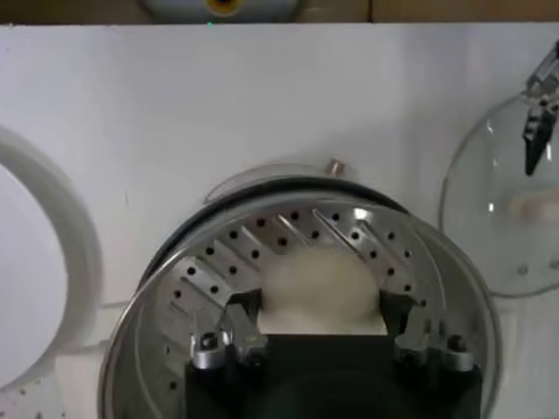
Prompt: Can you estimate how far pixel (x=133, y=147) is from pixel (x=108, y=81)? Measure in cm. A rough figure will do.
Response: 7 cm.

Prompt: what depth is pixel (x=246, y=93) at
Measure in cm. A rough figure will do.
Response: 42 cm.

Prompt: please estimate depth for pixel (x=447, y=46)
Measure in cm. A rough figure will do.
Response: 43 cm.

